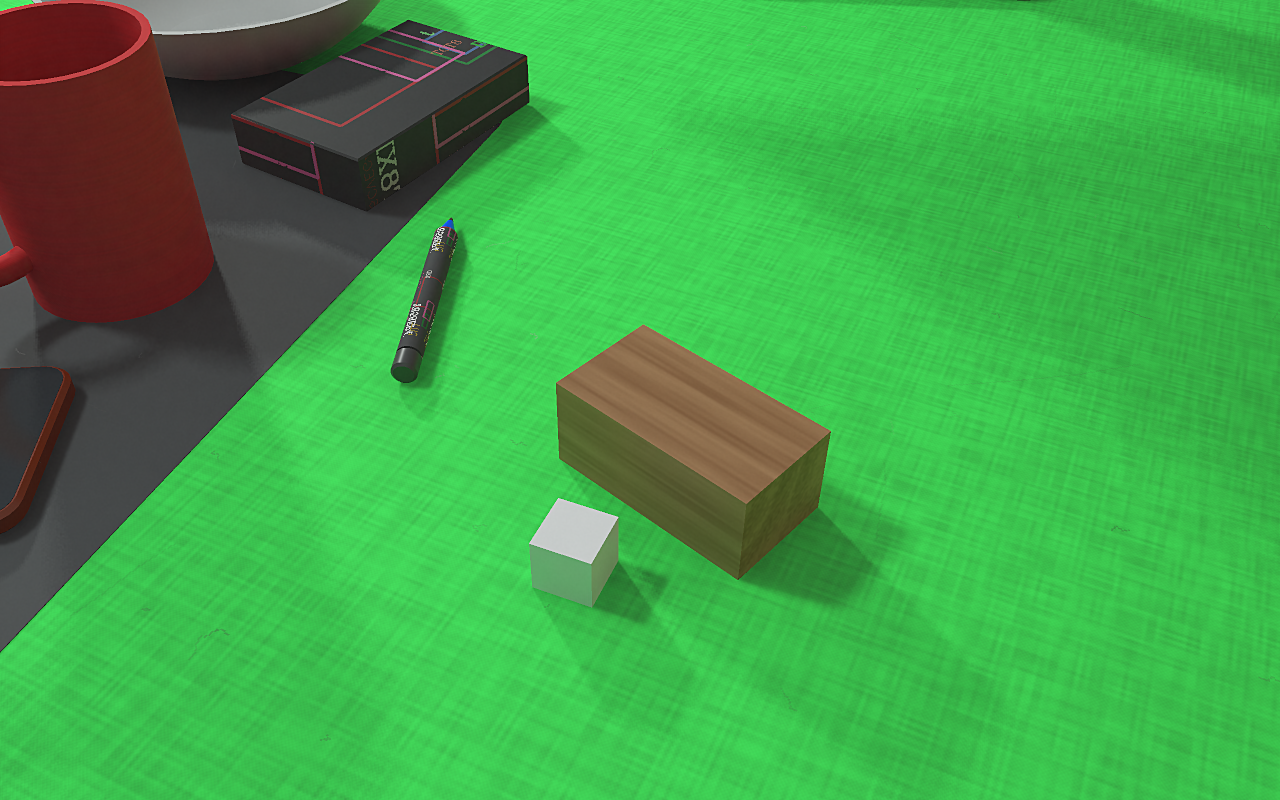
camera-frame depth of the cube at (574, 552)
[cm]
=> I'd estimate 32.4 centimeters.
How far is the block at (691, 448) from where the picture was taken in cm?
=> Depth: 33.6 centimeters.
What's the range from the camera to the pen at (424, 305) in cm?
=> It's roughly 42.5 centimeters from the lens.
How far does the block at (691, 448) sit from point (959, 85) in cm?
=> Roughly 33.6 centimeters in a straight line.
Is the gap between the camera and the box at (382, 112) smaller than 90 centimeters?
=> Yes
